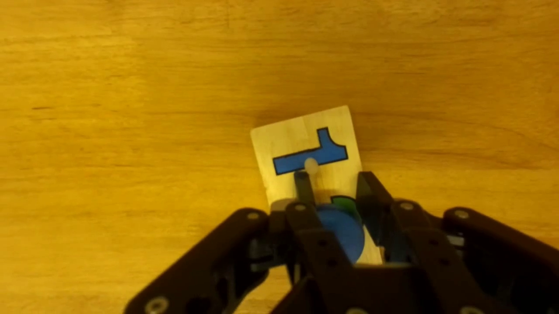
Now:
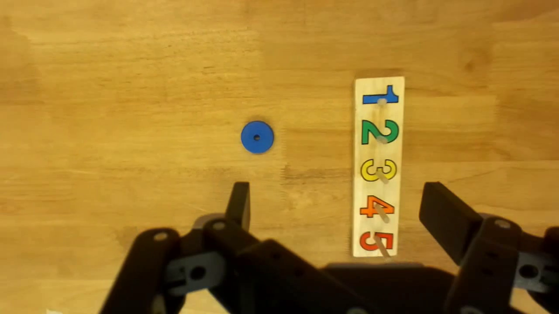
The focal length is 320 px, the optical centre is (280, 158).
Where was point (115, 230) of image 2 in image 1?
out of view
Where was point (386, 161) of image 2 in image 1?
hidden
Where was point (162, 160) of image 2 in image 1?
out of view
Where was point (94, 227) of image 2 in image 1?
out of view
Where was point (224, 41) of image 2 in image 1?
[69, 58]
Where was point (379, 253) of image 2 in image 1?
out of view
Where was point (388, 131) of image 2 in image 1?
hidden
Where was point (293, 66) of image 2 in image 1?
[206, 108]
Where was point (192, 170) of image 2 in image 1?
[25, 297]
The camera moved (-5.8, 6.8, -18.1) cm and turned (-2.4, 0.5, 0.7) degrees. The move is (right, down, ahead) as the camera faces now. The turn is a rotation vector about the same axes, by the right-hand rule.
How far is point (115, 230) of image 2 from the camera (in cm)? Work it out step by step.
Same point in image 1: out of view, so can't triangulate
Depth by eye ≈ 40.9 cm
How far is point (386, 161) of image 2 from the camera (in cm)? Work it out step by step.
Same point in image 1: hidden, so can't triangulate
Depth by eye ≈ 37.0 cm
